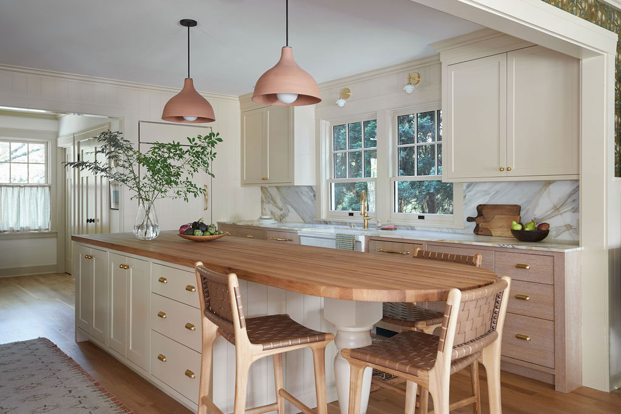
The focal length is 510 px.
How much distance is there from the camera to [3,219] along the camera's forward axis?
734 centimetres

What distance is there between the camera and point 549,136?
3.43 metres

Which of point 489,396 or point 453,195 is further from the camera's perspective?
point 453,195

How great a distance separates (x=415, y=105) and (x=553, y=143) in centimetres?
149

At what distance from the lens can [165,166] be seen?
3.62m

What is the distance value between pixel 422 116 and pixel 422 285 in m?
3.09

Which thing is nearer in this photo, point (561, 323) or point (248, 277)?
point (248, 277)

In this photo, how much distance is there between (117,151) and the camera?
223 inches

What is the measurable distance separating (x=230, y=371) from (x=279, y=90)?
1.44 metres

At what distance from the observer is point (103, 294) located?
370 cm

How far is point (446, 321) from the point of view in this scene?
1.63m

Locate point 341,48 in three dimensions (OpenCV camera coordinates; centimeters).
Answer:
(26, -133, 426)

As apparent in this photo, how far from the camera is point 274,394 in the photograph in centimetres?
268

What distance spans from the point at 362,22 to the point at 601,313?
2502 millimetres

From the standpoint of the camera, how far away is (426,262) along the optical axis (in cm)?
253

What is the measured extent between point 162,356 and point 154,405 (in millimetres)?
267

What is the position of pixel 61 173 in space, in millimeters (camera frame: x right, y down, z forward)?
(-3835, -514, 7789)

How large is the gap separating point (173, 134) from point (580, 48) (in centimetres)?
443

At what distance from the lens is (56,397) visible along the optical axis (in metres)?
3.03

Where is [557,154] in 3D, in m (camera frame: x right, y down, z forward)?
(1.66, -0.35, 3.39)

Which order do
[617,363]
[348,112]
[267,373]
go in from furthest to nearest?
[348,112] > [617,363] > [267,373]

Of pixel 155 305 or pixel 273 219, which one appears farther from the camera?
pixel 273 219

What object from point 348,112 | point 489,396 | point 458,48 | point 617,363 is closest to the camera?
point 489,396
